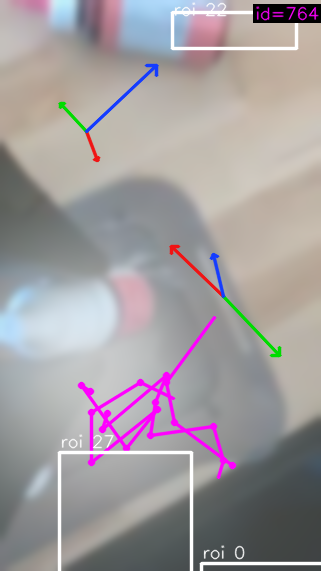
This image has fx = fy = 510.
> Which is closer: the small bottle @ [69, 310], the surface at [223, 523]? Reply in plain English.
The nearer one is the small bottle @ [69, 310].
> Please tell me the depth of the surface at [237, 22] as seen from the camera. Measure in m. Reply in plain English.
0.302 metres, roughly.
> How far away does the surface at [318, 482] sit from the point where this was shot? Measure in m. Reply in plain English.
Looks like 0.314 metres.
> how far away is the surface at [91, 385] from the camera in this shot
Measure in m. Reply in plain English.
The surface at [91, 385] sits about 0.099 metres away.
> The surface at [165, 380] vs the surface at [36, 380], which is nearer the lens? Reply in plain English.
Going with the surface at [36, 380].
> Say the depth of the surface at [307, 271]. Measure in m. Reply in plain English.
The surface at [307, 271] sits about 0.312 metres away.
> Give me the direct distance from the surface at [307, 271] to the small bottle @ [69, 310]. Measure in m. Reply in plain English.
I get 0.243 metres.
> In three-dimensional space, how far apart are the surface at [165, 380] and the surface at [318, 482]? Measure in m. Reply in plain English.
approx 0.116 metres
